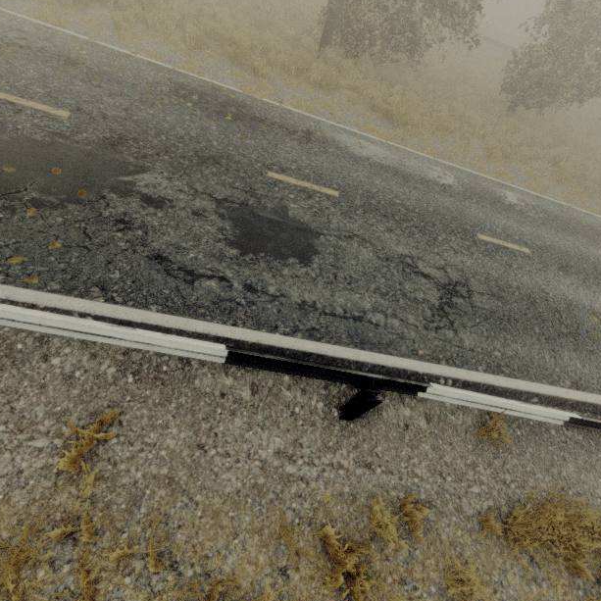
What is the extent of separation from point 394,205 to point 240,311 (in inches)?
180

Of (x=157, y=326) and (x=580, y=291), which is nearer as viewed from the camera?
(x=157, y=326)

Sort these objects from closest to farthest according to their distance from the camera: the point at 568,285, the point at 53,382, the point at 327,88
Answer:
the point at 53,382, the point at 568,285, the point at 327,88

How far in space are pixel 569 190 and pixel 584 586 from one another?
13233 millimetres

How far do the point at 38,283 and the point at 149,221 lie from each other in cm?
163

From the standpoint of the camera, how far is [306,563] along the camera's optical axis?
308cm

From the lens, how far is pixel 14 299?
3547 mm

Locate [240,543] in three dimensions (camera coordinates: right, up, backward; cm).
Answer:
(-58, -235, -302)

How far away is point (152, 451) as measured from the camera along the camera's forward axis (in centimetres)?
323

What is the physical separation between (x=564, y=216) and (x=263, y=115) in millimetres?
9587

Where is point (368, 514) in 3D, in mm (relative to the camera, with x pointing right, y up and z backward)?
(757, -2394, -3505)

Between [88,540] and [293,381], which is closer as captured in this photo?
[88,540]

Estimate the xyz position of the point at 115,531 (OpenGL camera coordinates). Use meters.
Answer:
(-1.67, -2.08, -2.80)

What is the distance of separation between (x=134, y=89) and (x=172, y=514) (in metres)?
7.79

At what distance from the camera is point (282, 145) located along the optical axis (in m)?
7.10

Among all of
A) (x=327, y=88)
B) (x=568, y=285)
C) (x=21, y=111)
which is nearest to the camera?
(x=21, y=111)

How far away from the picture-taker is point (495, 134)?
12997mm

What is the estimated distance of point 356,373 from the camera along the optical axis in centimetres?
356

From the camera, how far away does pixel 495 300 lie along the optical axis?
6.15 m

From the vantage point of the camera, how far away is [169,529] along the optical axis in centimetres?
292

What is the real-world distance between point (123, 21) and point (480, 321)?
12.2m

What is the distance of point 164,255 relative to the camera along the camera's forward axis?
4438mm

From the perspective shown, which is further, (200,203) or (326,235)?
(326,235)
